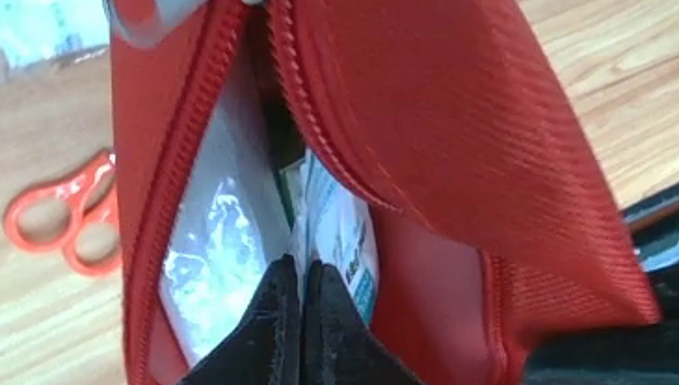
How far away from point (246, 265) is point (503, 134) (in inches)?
2.34

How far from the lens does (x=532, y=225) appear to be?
10.5 cm

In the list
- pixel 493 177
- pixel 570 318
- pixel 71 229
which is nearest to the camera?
pixel 493 177

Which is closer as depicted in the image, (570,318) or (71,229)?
(570,318)

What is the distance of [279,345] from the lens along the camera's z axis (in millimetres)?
102

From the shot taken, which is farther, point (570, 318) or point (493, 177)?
point (570, 318)

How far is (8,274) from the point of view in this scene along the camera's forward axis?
0.950ft

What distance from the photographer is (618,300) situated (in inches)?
4.64

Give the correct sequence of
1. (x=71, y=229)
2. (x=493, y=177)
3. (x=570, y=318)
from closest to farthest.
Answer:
(x=493, y=177) → (x=570, y=318) → (x=71, y=229)

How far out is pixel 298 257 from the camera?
0.14 meters

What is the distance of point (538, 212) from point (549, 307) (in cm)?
3.2

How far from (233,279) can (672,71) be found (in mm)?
265

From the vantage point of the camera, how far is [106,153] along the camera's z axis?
276 mm

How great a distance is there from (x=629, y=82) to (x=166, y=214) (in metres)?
0.27

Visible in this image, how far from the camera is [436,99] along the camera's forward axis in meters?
0.10

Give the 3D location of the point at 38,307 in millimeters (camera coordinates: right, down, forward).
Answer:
(-115, 44, 301)

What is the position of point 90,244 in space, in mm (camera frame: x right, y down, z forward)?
(-92, 19, 294)

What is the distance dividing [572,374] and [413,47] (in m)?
0.07

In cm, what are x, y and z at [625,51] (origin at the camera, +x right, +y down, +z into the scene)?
(11.6, -5.7, 32.9)

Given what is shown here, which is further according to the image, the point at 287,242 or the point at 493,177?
the point at 287,242

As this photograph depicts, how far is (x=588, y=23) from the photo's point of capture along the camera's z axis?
31.6 cm

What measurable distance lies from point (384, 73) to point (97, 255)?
22.8 centimetres

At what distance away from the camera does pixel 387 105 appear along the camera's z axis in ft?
0.31
